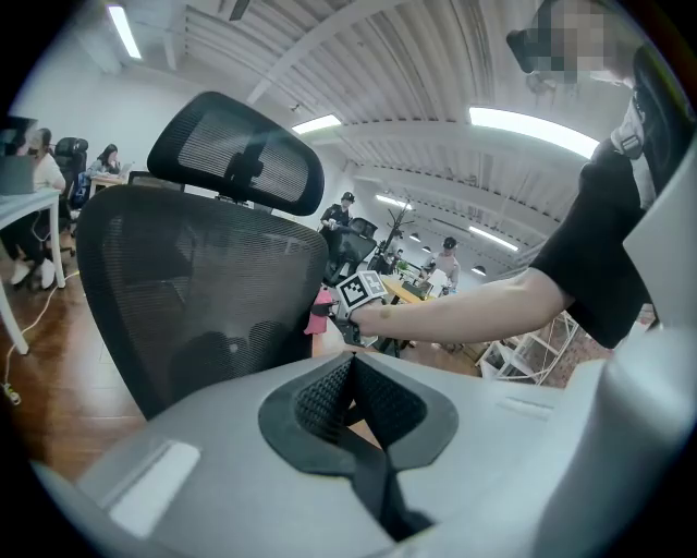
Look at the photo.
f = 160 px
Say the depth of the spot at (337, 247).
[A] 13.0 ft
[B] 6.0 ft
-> B
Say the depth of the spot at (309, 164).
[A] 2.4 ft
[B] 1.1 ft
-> B
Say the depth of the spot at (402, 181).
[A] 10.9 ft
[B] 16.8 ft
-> A
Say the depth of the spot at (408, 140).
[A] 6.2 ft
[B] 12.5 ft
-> A
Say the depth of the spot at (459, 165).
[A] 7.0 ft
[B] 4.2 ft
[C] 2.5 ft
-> A
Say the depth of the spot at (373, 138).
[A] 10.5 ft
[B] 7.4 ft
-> B
